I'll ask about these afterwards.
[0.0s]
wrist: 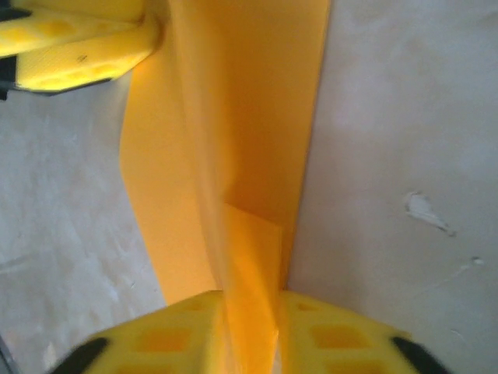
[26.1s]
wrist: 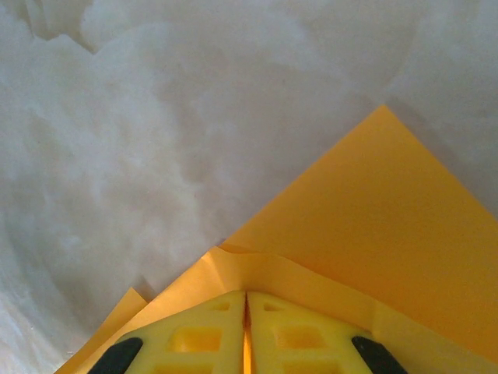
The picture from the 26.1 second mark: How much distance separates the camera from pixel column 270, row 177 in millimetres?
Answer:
82 millimetres.
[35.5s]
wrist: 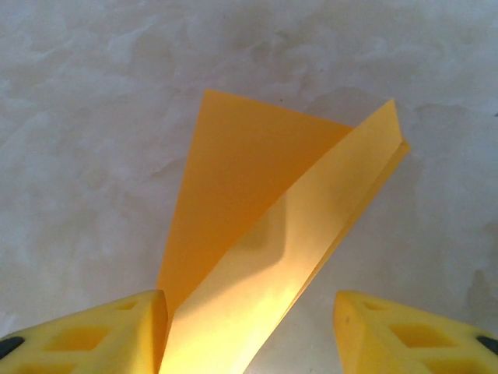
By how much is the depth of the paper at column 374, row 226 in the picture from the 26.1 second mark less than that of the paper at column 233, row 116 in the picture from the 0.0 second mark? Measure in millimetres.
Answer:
33 millimetres.
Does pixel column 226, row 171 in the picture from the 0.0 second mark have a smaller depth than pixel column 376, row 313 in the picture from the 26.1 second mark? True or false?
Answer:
False.
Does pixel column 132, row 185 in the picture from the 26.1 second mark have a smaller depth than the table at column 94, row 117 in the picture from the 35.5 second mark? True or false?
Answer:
True.
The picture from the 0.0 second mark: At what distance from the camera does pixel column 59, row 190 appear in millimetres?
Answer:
189 millimetres.
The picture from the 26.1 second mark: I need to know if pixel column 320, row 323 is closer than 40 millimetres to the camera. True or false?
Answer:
False.
